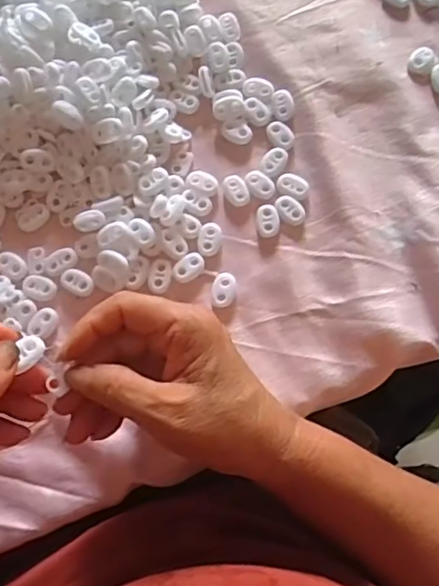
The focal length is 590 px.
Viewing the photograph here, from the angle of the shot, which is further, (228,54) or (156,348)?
(228,54)

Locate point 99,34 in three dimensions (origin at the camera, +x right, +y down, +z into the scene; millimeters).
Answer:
(-83, -180, 404)

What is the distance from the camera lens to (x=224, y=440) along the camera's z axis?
0.302 metres

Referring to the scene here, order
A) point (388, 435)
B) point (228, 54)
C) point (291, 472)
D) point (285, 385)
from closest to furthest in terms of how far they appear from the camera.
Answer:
point (291, 472), point (285, 385), point (228, 54), point (388, 435)

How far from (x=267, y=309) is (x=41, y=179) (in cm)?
17.5

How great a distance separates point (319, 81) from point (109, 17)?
156 mm

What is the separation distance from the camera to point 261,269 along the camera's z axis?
1.262 feet

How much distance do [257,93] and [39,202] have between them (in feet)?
0.555

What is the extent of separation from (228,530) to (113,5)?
0.355m

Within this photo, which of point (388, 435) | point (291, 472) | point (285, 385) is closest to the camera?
point (291, 472)

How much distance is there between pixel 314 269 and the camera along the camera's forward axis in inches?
15.03

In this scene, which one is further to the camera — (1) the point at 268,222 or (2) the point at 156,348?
(1) the point at 268,222

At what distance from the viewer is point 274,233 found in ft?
1.263

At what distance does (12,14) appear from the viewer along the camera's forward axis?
1.278 ft

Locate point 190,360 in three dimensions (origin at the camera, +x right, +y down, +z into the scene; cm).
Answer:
(-1.5, 3.5, 30.6)

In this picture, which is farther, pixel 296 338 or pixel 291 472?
pixel 296 338

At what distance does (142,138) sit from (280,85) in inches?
4.17

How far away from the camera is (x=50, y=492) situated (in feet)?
1.174

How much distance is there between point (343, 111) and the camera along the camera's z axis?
16.05 inches

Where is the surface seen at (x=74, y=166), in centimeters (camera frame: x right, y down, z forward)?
(-9.8, -8.5, 39.6)

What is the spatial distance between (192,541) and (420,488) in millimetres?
132

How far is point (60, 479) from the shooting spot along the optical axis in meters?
0.359

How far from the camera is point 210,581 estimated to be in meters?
0.283
